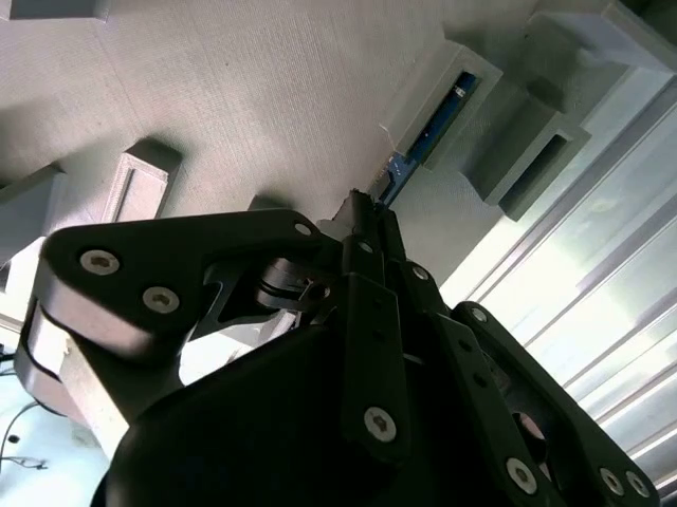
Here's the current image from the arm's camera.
is the point at column 386, row 338 behind the point at column 251, row 164 depth-wise
Answer:
No
Based on this photo, what's the distance between the point at column 177, row 204 and the point at column 416, row 249? Reply in plain English.
Answer:
Approximately 10.0 cm.
Distance of the point at column 416, row 249 from the lens? Reply in plain English.
Answer:
The camera is 17.7 cm from the point at column 416, row 249.
Range to the point at column 177, row 204? Reply in plain English.
Answer:
16.8 cm.
Find the distance between the point at column 583, row 152 and the camera. Reply in plain English.
Answer:
Depth: 15.9 cm.
the camera and the point at column 74, row 183 more than 30 cm apart?
Answer:
No
Q: distance between the point at column 74, row 183 and the point at column 86, row 107? Reply in plain English.
Answer:
Just about 3.2 cm.
What's the distance from my viewpoint to the point at column 86, row 107? Reply in plain English.
Answer:
Estimated at 14.9 cm.
